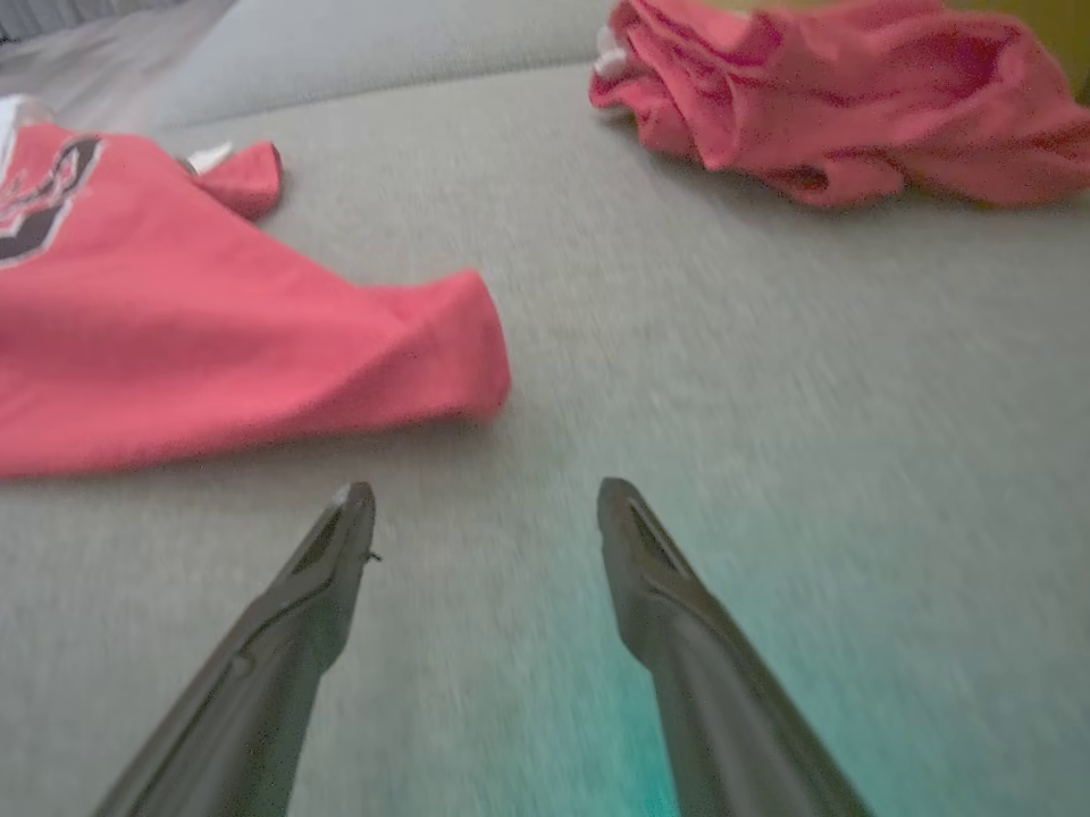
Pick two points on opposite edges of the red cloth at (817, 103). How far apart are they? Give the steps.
Actual size: about 16.6 cm
Edges: (593, 103), (1074, 103)
Apparent size = 1074 - 593 = 481 px
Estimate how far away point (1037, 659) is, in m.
0.102
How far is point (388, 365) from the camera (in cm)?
12.5
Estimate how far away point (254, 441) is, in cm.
13.8
